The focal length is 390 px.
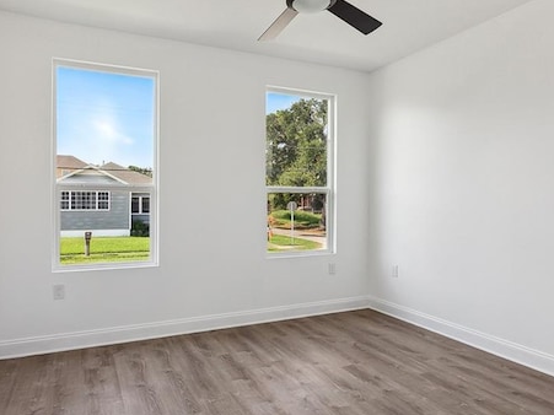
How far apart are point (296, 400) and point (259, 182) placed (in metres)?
2.20

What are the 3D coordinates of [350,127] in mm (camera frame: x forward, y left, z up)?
(4647, -857, 953)

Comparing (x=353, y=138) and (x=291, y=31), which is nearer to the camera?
(x=291, y=31)

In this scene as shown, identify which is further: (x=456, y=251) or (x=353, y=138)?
(x=353, y=138)

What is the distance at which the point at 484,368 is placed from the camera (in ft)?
10.1

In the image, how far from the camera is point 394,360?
3211 millimetres

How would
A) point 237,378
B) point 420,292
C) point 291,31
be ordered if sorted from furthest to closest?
point 420,292
point 291,31
point 237,378

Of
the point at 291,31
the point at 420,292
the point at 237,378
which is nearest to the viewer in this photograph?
the point at 237,378

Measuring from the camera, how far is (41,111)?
3.10 metres

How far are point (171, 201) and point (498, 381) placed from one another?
2.95 m

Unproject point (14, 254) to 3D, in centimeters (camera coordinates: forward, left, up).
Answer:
(302, 213, -38)

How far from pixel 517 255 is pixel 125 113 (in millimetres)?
3556

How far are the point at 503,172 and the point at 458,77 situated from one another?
98cm

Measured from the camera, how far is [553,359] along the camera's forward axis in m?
3.00

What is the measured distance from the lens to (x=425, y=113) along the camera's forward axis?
13.2ft

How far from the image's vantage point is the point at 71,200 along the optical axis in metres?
3.32

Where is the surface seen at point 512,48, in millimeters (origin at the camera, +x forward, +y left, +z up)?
(3224, -1872, 1273)

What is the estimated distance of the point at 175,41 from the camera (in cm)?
360

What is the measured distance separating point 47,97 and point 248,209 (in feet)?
6.85

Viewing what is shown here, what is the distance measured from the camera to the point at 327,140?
4623 mm

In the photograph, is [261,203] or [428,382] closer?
[428,382]

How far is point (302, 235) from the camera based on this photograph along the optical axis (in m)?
4.46

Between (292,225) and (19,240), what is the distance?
265cm
